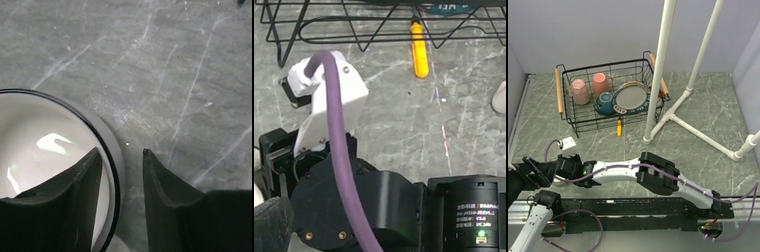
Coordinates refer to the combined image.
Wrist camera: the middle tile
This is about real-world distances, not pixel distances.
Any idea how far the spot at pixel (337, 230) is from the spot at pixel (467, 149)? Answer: That's roughly 37.2 cm.
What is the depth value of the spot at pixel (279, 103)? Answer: I'd estimate 49.8 cm.
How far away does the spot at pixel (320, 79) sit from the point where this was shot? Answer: Somewhere near 29.4 cm.
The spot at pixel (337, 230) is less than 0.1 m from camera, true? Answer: no
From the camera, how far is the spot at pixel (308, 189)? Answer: 24.8 cm from the camera.
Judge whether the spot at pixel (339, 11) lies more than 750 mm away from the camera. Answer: no
